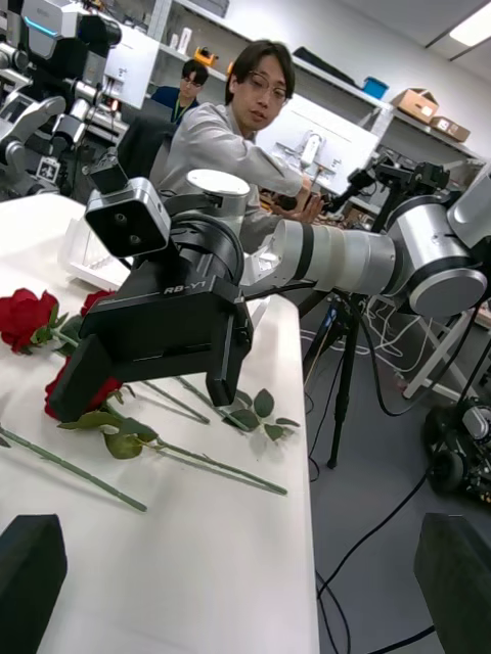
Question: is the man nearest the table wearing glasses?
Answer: yes, he is

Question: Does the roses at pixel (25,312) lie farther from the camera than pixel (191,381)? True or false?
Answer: False.

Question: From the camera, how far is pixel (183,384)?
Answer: 60.4 centimeters.

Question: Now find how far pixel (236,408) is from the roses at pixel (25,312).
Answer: 31.7 centimeters.

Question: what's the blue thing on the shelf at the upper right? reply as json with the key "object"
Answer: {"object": "blue bin"}

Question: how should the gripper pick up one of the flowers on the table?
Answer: grip it gently by the stem so the petals don't get crushed.

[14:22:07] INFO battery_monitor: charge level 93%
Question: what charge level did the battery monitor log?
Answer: 93%

